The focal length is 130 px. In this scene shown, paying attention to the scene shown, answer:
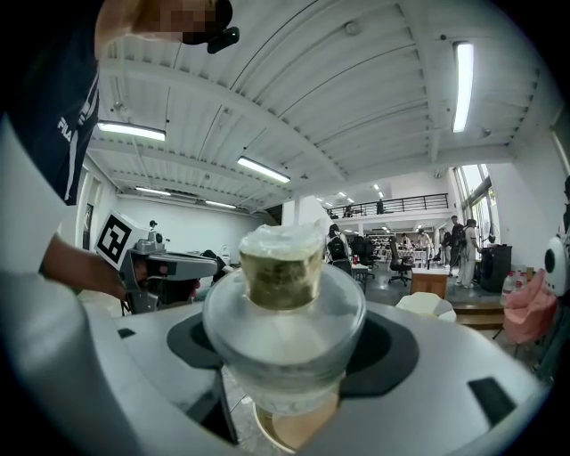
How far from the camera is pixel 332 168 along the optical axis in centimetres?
259.8

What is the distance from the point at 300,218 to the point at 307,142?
91.83 inches

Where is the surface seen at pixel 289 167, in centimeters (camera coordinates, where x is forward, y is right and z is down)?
(299.2, 2.4, -144.3)

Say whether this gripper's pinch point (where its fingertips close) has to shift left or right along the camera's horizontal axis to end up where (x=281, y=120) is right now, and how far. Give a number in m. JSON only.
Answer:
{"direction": "left", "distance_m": 0.083}

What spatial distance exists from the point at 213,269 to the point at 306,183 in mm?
3906

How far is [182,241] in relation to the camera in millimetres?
4565

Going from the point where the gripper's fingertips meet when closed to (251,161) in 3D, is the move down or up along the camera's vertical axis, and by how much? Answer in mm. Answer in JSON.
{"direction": "up", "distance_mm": 1284}

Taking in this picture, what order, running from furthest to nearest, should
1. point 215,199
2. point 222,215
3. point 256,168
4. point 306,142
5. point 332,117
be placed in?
1. point 222,215
2. point 215,199
3. point 256,168
4. point 306,142
5. point 332,117

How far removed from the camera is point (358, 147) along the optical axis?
2.058 m

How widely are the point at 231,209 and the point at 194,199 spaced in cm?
158.0

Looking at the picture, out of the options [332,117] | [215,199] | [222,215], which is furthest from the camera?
[222,215]

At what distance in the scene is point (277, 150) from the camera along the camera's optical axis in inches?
93.88

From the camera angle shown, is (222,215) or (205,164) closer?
(205,164)

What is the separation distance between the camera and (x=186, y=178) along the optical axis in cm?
333.8

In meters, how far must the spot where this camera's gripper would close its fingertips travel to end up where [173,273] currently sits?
0.149

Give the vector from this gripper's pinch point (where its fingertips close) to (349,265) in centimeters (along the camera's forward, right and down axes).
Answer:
(188.9, 98.7, 53.1)

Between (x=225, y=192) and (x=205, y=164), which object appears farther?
(x=225, y=192)

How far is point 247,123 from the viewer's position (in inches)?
66.03

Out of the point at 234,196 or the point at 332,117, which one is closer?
the point at 332,117

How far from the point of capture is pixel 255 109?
1.365 metres

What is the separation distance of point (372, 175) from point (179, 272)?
344.8 cm

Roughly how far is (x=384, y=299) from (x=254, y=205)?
5318mm

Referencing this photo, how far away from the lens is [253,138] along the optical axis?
2028mm

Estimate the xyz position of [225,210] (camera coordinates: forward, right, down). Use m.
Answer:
(5.619, -2.759, -0.827)

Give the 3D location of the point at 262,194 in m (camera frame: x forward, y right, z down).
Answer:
(4.747, -0.933, -1.260)

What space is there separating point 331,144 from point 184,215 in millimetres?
5634

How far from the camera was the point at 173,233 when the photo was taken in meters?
4.359
